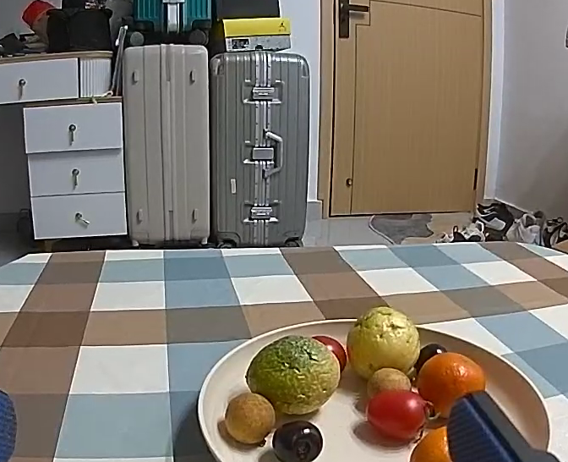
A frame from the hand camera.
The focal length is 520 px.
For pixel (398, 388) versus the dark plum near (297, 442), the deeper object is pixel (398, 388).
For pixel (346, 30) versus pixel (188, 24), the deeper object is pixel (346, 30).
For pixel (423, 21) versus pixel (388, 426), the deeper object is pixel (423, 21).
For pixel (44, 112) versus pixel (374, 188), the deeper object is pixel (374, 188).
